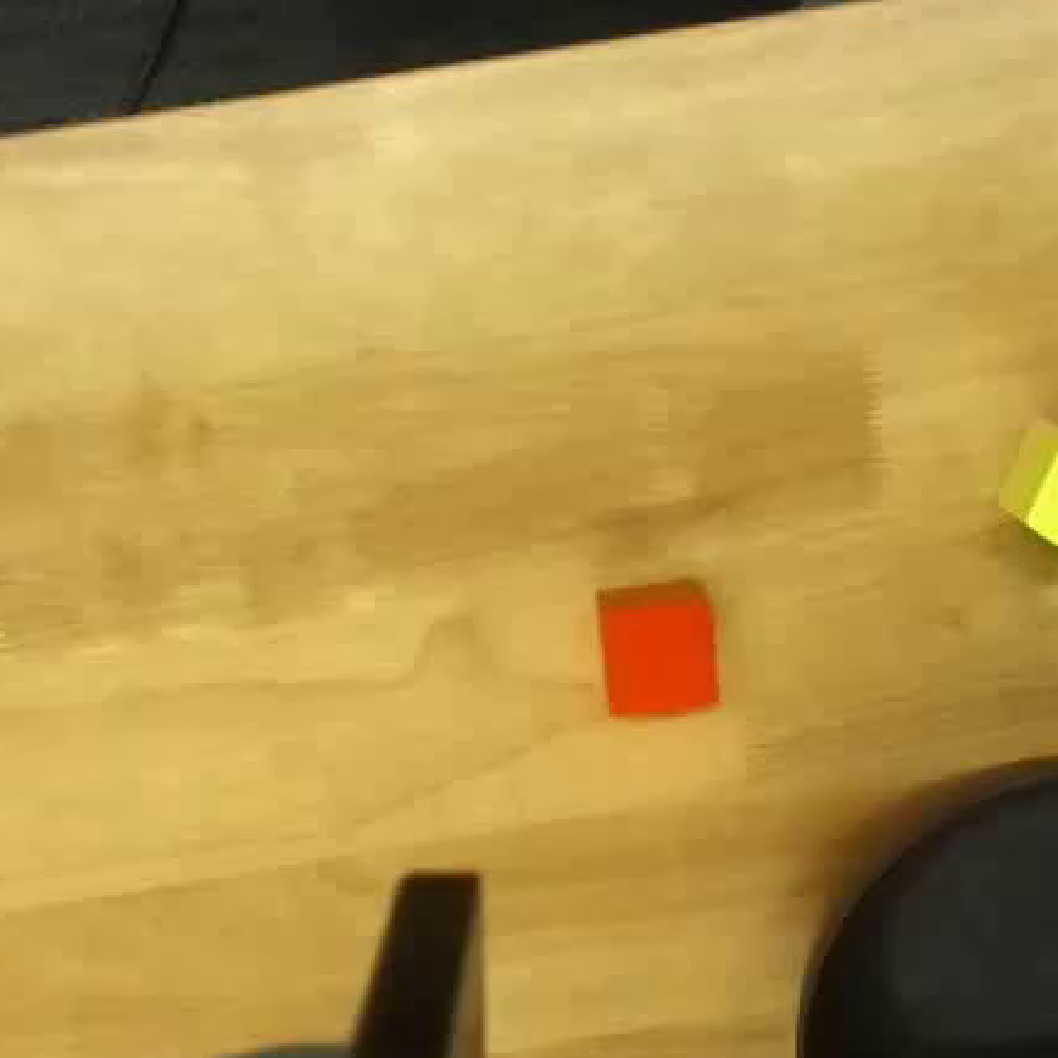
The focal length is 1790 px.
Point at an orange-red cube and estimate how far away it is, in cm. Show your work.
Position in the image: (659, 627)
Opposite edges: (653, 586), (663, 714)
Apparent size = √((663 - 653)² + (714 - 586)²) = 128 px
Actual size ≈ 3.8 cm
Depth = focal length × actual size / apparent size = 1790 × 3.8 / 128 = 53.1 cm
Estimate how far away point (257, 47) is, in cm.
128.3
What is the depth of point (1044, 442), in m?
0.52
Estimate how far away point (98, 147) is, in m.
0.50
